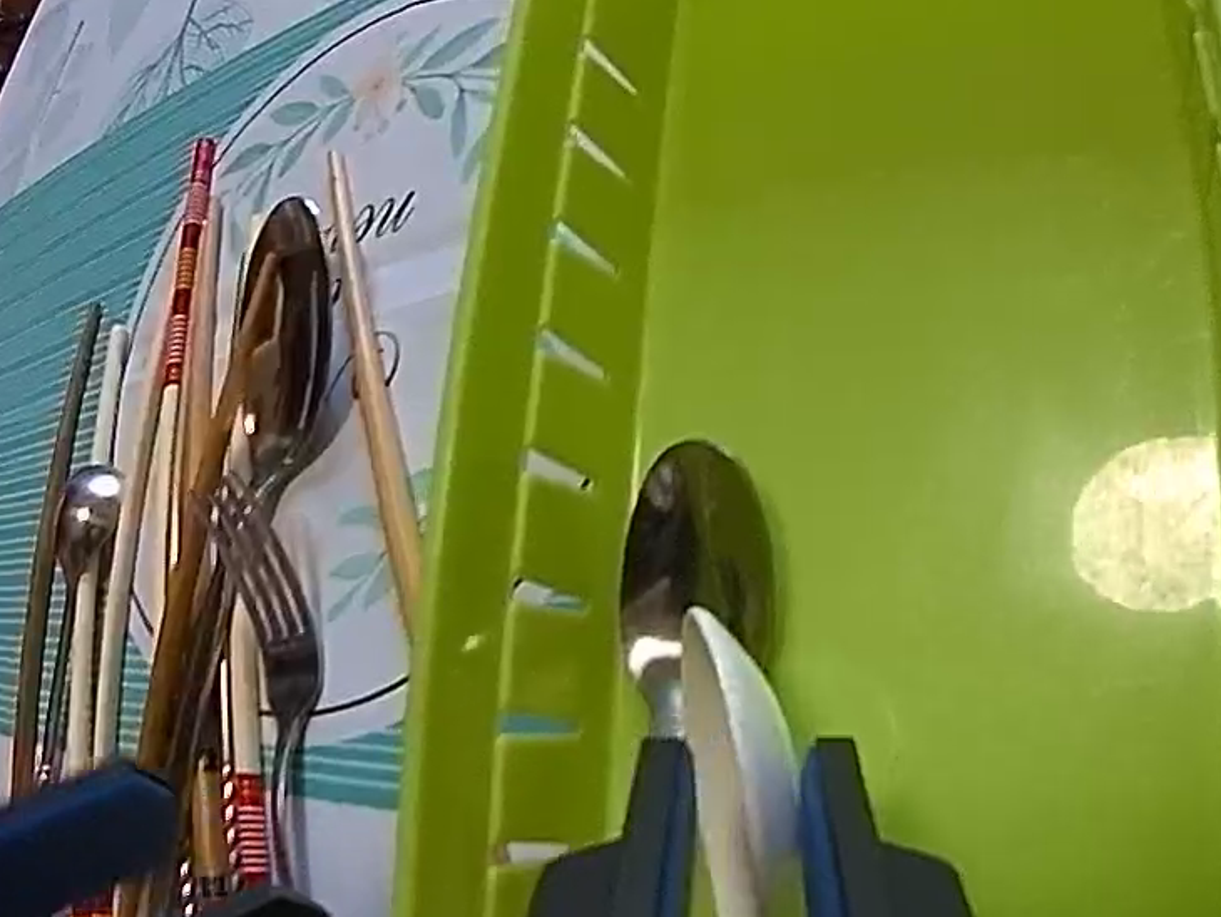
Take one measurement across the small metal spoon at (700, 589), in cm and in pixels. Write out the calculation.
Physical size ≈ 2.4 cm
Endpoints: (621, 589), (771, 589)
Size in the image = 771 - 621 = 150 px
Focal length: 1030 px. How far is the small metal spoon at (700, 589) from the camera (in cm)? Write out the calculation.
Depth = focal length * physical size / size in the image = 1030 * 2.4 / 150 = 16.5 cm
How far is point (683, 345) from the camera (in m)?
0.187
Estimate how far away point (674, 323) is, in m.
0.188
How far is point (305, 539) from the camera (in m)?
0.223
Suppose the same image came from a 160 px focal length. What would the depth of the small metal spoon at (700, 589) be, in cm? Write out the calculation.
Depth = focal length * physical size / size in the image = 160 * 2.4 / 150 = 2.6 cm
